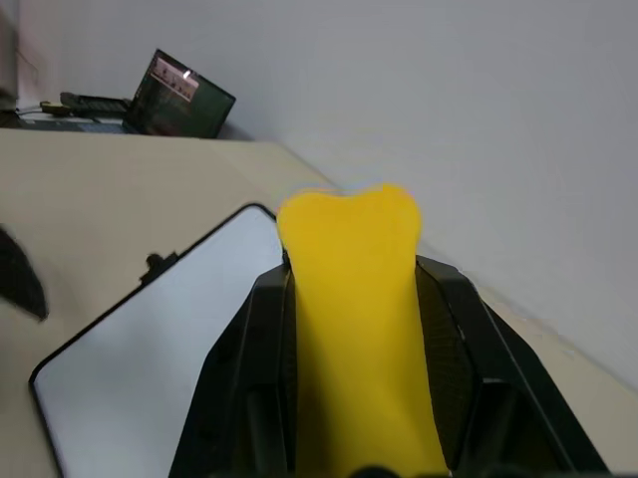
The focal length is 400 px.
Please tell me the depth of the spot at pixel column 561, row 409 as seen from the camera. 5.8 centimeters.
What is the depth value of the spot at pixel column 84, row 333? 25.7 centimeters.
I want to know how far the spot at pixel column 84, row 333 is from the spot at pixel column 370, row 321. 24.0 centimeters.
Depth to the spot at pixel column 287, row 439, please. 6.3 centimeters.
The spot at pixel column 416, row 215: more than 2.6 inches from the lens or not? Yes.
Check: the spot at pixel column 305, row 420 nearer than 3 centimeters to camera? No.
